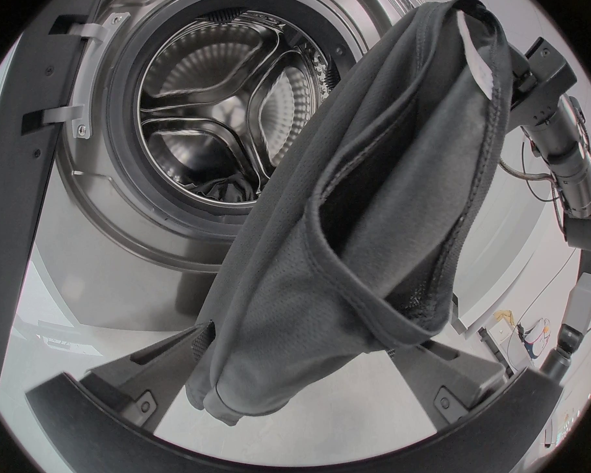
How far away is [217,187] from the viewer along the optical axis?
33.7 cm

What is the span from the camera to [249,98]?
0.333 meters

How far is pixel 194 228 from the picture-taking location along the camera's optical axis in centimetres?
19.7

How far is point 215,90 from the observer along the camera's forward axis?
29.0 cm

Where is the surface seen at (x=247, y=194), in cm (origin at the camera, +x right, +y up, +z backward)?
(-10.0, 8.9, -33.7)

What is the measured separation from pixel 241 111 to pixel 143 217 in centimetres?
34.8

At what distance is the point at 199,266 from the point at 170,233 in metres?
0.073

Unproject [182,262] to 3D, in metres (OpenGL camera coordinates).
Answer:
(-0.166, -0.038, -0.216)

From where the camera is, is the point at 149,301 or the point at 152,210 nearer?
the point at 152,210

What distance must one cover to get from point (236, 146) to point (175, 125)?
0.546ft

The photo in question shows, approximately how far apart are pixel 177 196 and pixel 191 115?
26.6 cm

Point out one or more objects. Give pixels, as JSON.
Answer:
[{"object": "garment", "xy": [344, 236]}]

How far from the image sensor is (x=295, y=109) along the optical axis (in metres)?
0.417

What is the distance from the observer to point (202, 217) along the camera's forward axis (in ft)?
0.679

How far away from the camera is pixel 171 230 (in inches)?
7.27

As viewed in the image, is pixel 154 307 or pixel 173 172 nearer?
pixel 154 307

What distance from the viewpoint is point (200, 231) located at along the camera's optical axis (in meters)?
0.203

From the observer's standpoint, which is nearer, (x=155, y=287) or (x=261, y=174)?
(x=155, y=287)
